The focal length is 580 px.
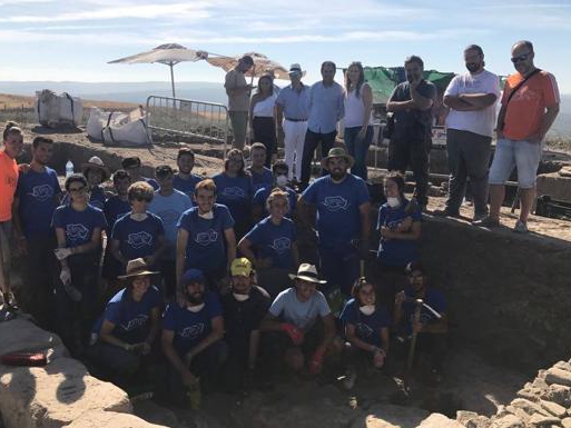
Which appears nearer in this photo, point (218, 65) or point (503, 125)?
point (503, 125)

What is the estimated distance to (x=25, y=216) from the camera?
5.76 metres

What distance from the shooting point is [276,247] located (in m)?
6.12

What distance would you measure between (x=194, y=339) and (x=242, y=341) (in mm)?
556

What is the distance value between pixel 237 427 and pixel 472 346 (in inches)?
124

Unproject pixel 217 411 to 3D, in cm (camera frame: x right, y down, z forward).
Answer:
(-64, 186, 542)

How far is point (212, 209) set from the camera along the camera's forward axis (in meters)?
5.83

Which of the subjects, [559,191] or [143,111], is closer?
[559,191]

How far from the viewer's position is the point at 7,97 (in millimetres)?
62792

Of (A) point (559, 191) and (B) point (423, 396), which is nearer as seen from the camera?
(B) point (423, 396)

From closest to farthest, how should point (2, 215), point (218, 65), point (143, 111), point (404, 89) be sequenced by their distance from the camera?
point (2, 215) < point (404, 89) < point (143, 111) < point (218, 65)

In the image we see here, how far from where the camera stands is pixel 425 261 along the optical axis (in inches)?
286

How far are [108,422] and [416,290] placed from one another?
136 inches

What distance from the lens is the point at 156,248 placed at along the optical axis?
5.86 metres

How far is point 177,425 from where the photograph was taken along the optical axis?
5.01m

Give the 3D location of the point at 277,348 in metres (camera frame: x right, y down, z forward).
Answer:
(-0.08, 1.38, 5.95)

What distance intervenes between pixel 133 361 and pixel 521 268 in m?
4.29

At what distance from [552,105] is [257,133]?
422 cm

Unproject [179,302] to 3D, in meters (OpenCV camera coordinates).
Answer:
(-0.98, 0.83, 5.35)

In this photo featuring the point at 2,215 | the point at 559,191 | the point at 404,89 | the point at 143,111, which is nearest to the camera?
the point at 2,215

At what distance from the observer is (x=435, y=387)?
6.13m

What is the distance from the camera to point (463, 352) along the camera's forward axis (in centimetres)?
691

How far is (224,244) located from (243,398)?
1.57 m
